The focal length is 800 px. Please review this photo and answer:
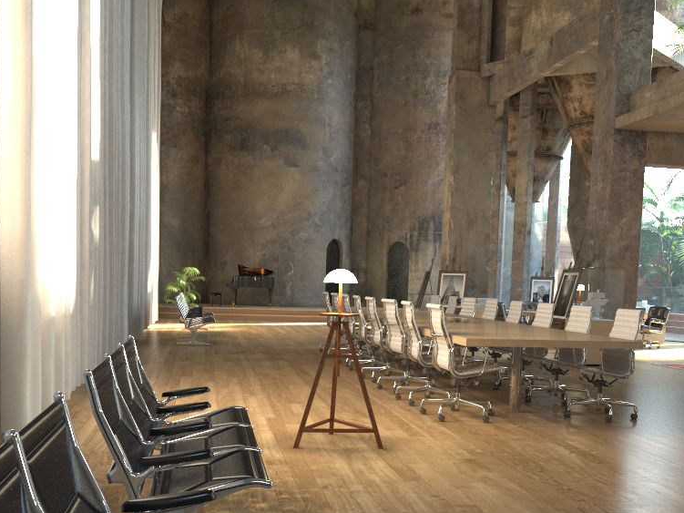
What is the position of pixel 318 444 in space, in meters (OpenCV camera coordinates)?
(-0.17, 1.37, 5.76)

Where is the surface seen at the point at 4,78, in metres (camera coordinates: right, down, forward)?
(-2.25, -1.17, 5.55)

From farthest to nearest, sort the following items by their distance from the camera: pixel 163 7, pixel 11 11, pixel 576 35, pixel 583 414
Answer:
1. pixel 163 7
2. pixel 576 35
3. pixel 583 414
4. pixel 11 11

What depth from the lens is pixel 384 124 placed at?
27.9m

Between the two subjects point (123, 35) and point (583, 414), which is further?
point (123, 35)

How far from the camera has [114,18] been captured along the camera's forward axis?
33.9 ft

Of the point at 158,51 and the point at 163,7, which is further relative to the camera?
the point at 163,7

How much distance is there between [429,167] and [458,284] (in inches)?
363

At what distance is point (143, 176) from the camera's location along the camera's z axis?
15.2 m

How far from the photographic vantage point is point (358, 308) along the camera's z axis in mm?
10663

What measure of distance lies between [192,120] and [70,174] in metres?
20.0

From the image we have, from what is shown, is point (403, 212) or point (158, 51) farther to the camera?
point (403, 212)

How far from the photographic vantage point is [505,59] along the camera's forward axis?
19.8 m

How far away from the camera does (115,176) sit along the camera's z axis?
10908 millimetres

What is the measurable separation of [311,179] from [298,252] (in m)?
2.39

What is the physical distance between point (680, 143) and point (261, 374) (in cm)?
839

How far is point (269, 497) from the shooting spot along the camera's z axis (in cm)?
428

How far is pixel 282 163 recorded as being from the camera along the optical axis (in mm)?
26067

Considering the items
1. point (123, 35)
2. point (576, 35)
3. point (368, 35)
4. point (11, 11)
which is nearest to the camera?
point (11, 11)

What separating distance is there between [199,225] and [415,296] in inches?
298

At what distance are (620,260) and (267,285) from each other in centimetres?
1304

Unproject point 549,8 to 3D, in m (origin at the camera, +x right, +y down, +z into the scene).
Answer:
(4.41, -5.20, 17.67)

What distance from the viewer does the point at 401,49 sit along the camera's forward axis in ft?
90.6
